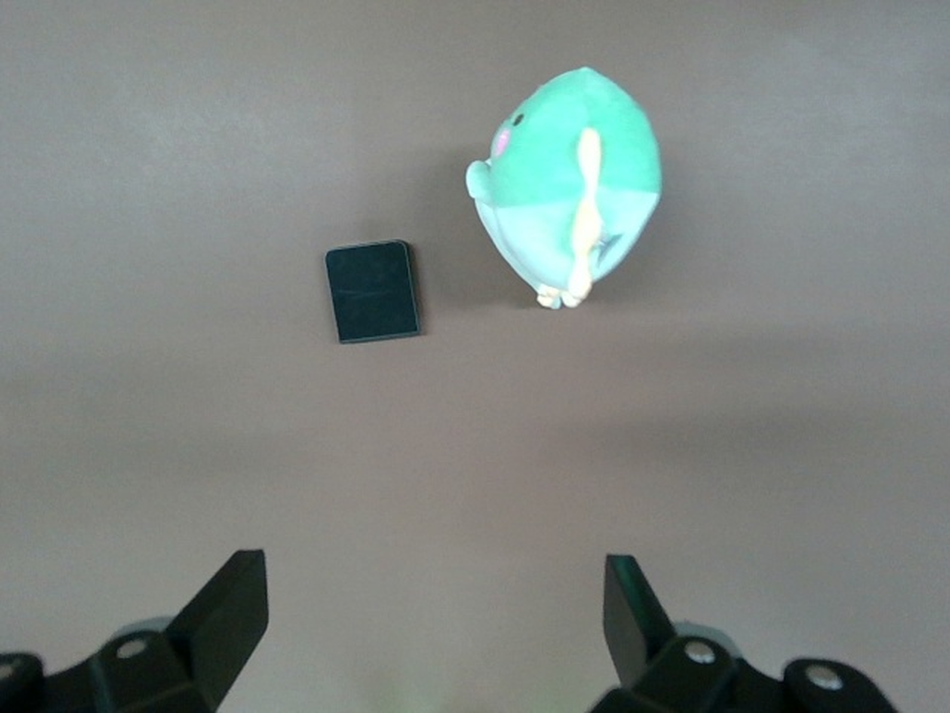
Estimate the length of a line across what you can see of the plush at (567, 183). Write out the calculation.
True size ≈ 10.8 cm
Opposite edges: (504, 120), (631, 247)
Apparent size = √((631 − 504)² + (247 − 120)²) = 180 px
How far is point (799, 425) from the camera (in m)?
0.537
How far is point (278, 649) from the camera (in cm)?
60.3
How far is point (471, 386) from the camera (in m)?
0.534
